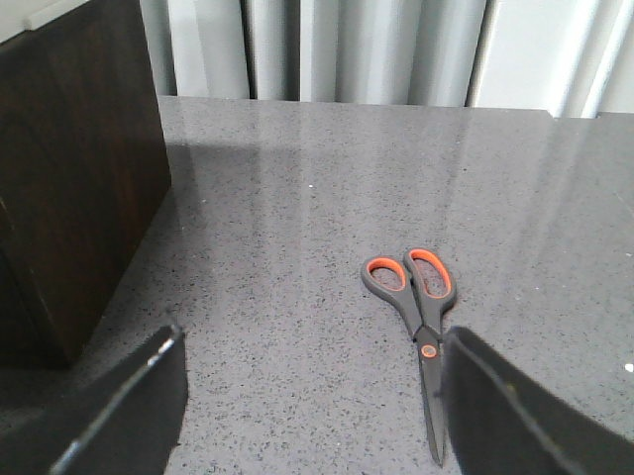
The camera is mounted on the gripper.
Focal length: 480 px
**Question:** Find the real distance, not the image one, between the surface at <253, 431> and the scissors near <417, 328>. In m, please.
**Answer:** 0.142 meters.

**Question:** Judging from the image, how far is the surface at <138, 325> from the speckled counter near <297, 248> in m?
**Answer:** 0.154 meters.

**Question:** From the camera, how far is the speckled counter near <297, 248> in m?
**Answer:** 0.457 meters.

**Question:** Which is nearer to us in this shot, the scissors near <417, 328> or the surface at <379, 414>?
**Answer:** The surface at <379, 414>.

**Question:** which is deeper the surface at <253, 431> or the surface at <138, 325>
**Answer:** The surface at <138, 325>.

